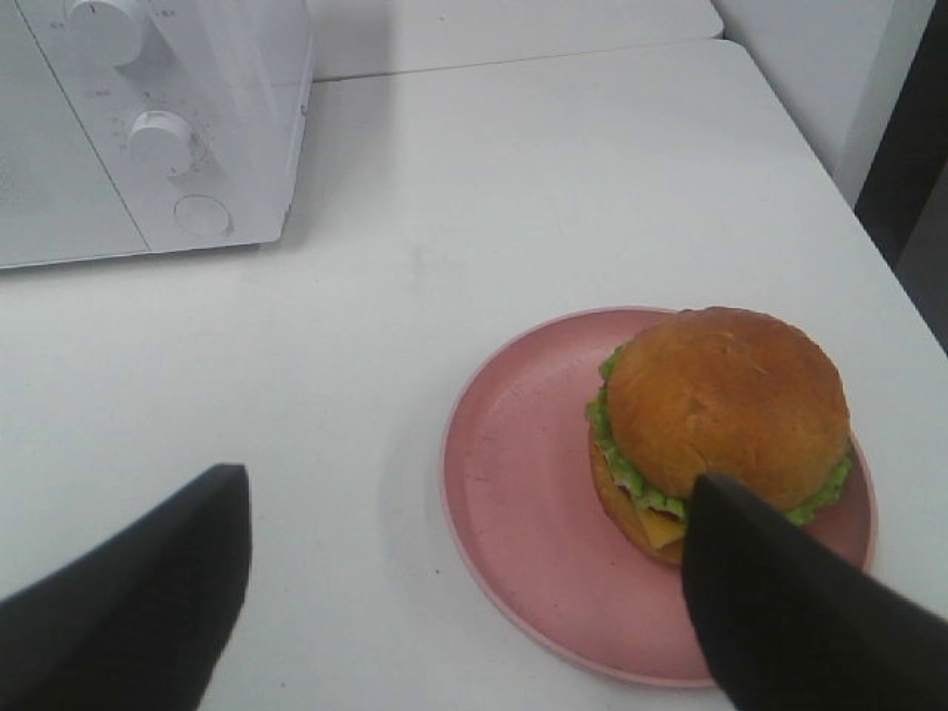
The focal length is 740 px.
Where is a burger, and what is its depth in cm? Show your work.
Location: (726, 409)
Edges: (592, 465), (842, 388)
Size in pixels = sqrt((842 - 592)^2 + (465 - 388)^2) = 262 px
Physical size: about 11.5 cm
Distance from the camera = focal length * physical size / size in pixels = 740 * 11.5 / 262 = 32.5 cm
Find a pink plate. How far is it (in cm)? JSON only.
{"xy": [519, 489], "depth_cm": 38.9}
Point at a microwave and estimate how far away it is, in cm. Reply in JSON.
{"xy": [150, 120], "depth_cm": 44.0}
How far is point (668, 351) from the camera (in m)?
0.322
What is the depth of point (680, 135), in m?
0.601
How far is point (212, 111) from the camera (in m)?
0.449
